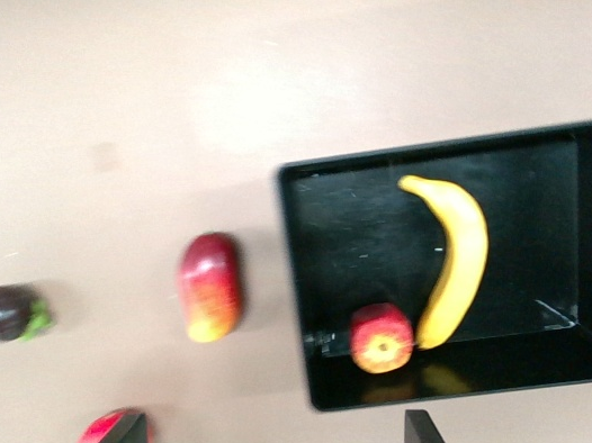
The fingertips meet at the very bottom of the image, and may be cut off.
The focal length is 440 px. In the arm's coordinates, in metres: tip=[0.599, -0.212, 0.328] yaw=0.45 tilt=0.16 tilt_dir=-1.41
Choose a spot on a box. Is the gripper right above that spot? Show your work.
Box: pixel (556, 316)
Spot straight below the gripper: (310, 242)
Offset right in the image ≈ 0.282 m
Offset up in the image ≈ -0.090 m
Image right, in the arm's axes = (cos(yaw), sin(yaw)) = (cos(0.45), sin(0.45)) = (0.900, 0.435)
Image up, in the arm's axes = (-sin(yaw), cos(yaw)) = (-0.435, 0.900)
Move = offset right × image right + offset up × image up = 0.282 × (0.900, 0.435) + (-0.090) × (-0.435, 0.900) = (0.293, 0.042) m
Goal = tip + move = (0.599, -0.212) + (0.293, 0.042) = (0.892, -0.170) m
Distance to move = √(0.293² + 0.042²) = 0.296 m
Lined up (within 0.02 m)? 0.296 ≥ 0.02, so no
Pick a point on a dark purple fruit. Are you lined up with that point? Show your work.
Dark purple fruit: pixel (11, 313)
Spot straight below the gripper: (310, 242)
Offset right in the image ≈ -0.320 m
Offset up in the image ≈ -0.064 m
Image right, in the arm's axes = (cos(yaw), sin(yaw)) = (cos(0.45), sin(0.45)) = (0.900, 0.435)
Image up, in the arm's axes = (-sin(yaw), cos(yaw)) = (-0.435, 0.900)
Move = offset right × image right + offset up × image up = -0.320 × (0.900, 0.435) + (-0.064) × (-0.435, 0.900) = (-0.260, -0.197) m
Goal = tip + move = (0.599, -0.212) + (-0.260, -0.197) = (0.339, -0.409) m
Distance to move = √((-0.260)² + (-0.197)²) = 0.326 m
Lined up (within 0.02 m)? 0.326 ≥ 0.02, so no
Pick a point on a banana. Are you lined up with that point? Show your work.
Banana: pixel (456, 209)
Spot straight below the gripper: (310, 242)
Offset right in the image ≈ 0.150 m
Offset up in the image ≈ 0.039 m
Image right, in the arm's axes = (cos(yaw), sin(yaw)) = (cos(0.45), sin(0.45)) = (0.900, 0.435)
Image up, in the arm's axes = (-sin(yaw), cos(yaw)) = (-0.435, 0.900)
Move = offset right × image right + offset up × image up = 0.150 × (0.900, 0.435) + 0.039 × (-0.435, 0.900) = (0.118, 0.100) m
Goal = tip + move = (0.599, -0.212) + (0.118, 0.100) = (0.717, -0.112) m
Distance to move = √(0.118² + 0.100²) = 0.155 m
Lined up (within 0.02 m)? 0.155 ≥ 0.02, so no
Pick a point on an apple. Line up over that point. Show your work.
Apple: pixel (382, 331)
Spot straight below the gripper: (310, 242)
Offset right in the image ≈ 0.074 m
Offset up in the image ≈ -0.081 m
Image right, in the arm's axes = (cos(yaw), sin(yaw)) = (cos(0.45), sin(0.45)) = (0.900, 0.435)
Image up, in the arm's axes = (-sin(yaw), cos(yaw)) = (-0.435, 0.900)
Move = offset right × image right + offset up × image up = 0.074 × (0.900, 0.435) + (-0.081) × (-0.435, 0.900) = (0.102, -0.041) m
Goal = tip + move = (0.599, -0.212) + (0.102, -0.041) = (0.701, -0.253) m
Distance to move = √(0.102² + (-0.041)²) = 0.110 m
Lined up to begin with (within 0.02 m)? 0.110 ≥ 0.02, so no
